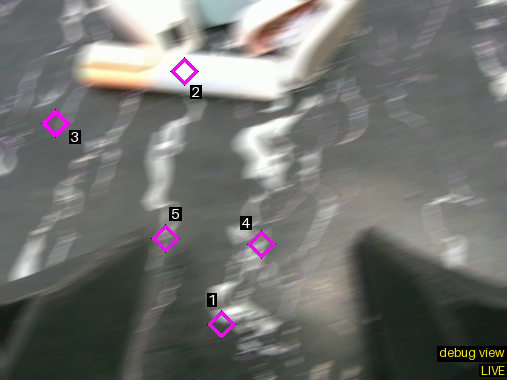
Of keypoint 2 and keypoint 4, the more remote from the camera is keypoint 2.
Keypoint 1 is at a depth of 14.7 centimetres.
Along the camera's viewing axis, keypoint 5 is 16.5 centimetres out.
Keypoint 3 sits 19.8 centimetres from the camera.
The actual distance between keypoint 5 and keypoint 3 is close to 10.0 centimetres.
